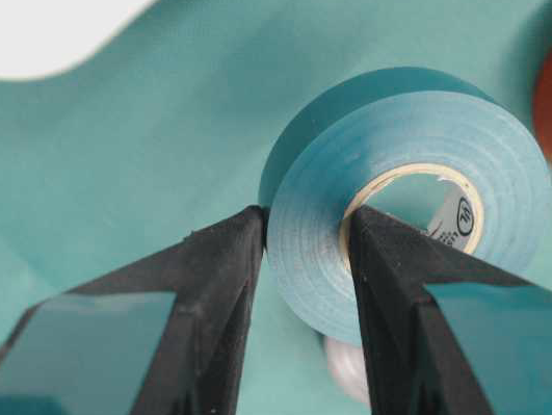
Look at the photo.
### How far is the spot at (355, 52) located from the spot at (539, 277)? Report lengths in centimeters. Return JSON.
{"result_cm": 12.9}

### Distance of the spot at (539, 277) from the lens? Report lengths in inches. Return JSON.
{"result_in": 10.8}

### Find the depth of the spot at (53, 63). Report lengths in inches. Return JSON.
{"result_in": 6.5}

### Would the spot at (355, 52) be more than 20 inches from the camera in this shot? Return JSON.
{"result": false}

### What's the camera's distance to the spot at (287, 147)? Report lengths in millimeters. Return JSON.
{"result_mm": 151}

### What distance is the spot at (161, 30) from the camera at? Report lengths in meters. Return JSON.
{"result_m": 0.204}

